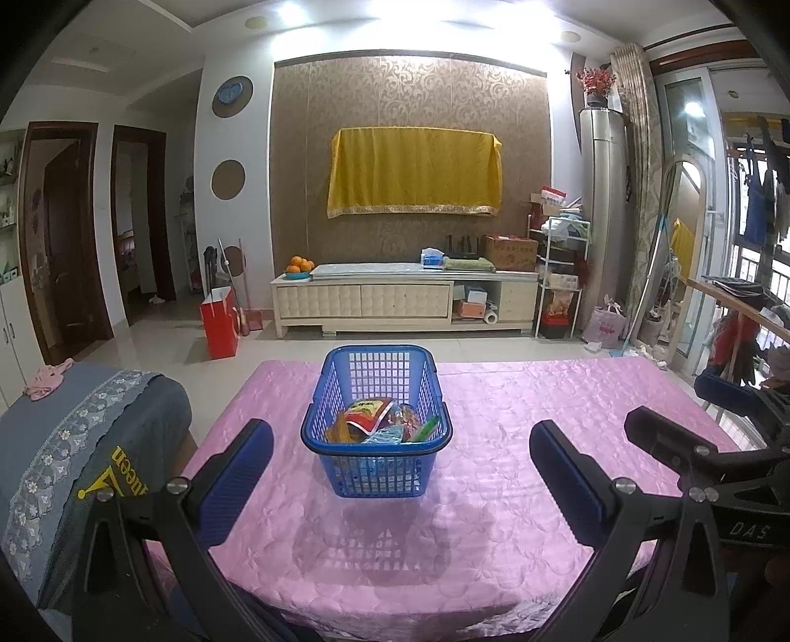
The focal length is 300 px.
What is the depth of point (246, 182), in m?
1.612
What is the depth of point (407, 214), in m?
1.815
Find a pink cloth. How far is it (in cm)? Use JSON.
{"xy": [481, 556], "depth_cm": 26.3}
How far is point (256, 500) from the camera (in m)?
0.333
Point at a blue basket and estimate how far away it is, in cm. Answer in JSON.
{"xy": [401, 373], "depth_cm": 52.6}
